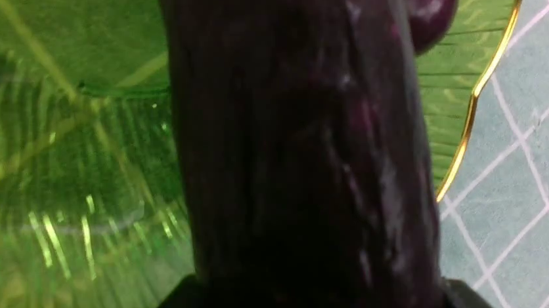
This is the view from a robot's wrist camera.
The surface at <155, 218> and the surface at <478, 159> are 14.3 centimeters apart.
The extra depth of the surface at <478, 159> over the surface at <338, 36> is 17.1 centimeters.
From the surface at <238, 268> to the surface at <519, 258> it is 21.7 centimeters.
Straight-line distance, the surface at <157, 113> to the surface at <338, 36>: 11.6 centimeters.
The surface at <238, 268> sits 9.1 centimeters from the camera.
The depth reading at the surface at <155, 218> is 18.7 centimeters.
